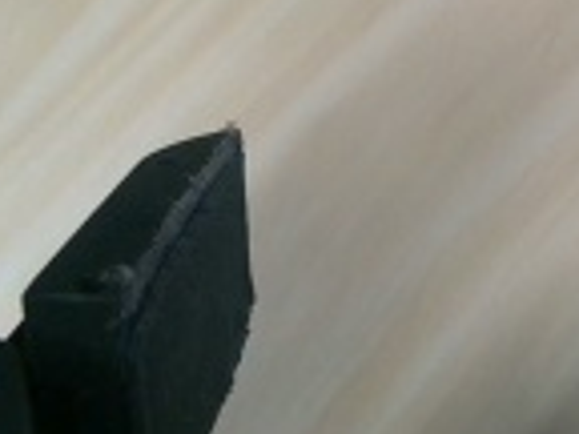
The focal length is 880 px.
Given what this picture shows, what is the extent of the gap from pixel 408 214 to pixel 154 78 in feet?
0.190

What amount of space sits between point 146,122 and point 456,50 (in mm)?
62

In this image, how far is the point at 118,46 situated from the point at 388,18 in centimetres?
5.4

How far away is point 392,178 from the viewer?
0.162 meters

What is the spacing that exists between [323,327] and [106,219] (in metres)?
0.078

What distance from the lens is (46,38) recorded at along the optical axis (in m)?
0.185

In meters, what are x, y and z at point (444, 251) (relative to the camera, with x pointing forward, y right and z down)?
(0.155, 0.028, 0.006)

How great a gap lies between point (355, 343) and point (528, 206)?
3.9 cm

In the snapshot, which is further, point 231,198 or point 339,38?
point 339,38

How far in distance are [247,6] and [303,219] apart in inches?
1.90

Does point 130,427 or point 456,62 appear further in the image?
point 456,62

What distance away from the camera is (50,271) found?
76 millimetres

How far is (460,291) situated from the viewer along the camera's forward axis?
0.500 feet

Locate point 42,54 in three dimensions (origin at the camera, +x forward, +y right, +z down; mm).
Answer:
(183, -48, -33)

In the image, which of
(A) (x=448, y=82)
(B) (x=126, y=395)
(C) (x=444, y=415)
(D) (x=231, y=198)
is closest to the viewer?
(B) (x=126, y=395)

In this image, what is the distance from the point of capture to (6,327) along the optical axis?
0.165 meters

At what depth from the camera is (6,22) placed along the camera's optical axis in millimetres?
188

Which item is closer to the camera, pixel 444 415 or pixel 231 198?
pixel 231 198

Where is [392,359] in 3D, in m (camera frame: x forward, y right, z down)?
(0.151, 0.018, 0.024)

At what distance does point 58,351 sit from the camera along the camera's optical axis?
7.3 cm

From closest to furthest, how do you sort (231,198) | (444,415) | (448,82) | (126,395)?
(126,395), (231,198), (444,415), (448,82)

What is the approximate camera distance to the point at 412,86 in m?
0.167

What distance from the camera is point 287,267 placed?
0.524 ft
